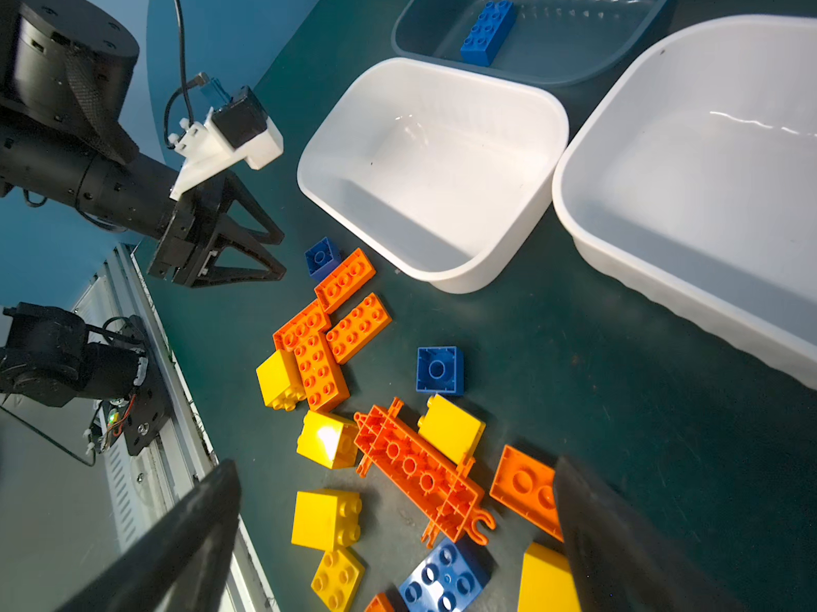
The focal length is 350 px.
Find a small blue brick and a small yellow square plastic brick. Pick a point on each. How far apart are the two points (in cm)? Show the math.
Small blue brick: pixel (446, 582), depth ≈ 21.5 cm
Small yellow square plastic brick: pixel (326, 514), depth ≈ 25.5 cm
Gap in the image plane ≈ 8.3 cm
Depth gap = 25.5 - 21.5 = 4.0 cm
Total distance = √(gap in the image plane² + depth gap²) = √(8.3² + 4.0²) = 9.2 cm
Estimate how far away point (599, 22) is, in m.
0.330
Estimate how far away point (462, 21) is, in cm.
41.2
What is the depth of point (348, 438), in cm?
28.3
